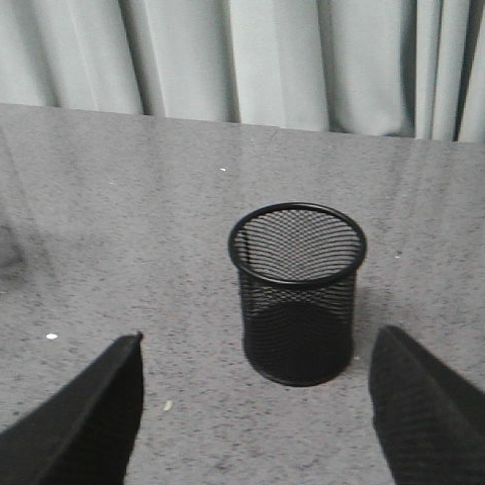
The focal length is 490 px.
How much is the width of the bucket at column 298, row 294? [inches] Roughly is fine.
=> Just about 3 inches.
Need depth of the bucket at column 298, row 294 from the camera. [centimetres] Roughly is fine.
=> The bucket at column 298, row 294 sits about 30 centimetres away.
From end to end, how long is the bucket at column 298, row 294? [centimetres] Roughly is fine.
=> Maybe 13 centimetres.
